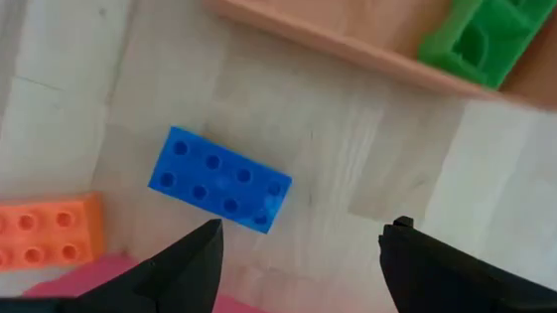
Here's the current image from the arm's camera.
<question>A mislabeled point sits on the green block seen at (477, 46) although it was supposed to mark the blue studded plastic brick seen at (205, 175). Is the mistake an offset to the left or right?</question>
<answer>Right.</answer>
<question>Approaching the green block seen at (477, 46) to sweep it apart from the blue studded plastic brick seen at (205, 175): come at it from the right or left, in camera terms?</question>
<answer>Left.</answer>
<question>If someone viewed this photo upside down, would the blue studded plastic brick seen at (205, 175) look lower than the green block seen at (477, 46) to them?</question>
<answer>No.</answer>
